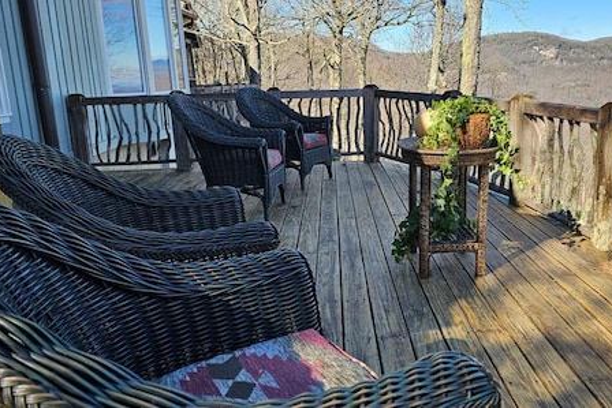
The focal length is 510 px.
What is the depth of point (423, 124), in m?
2.727
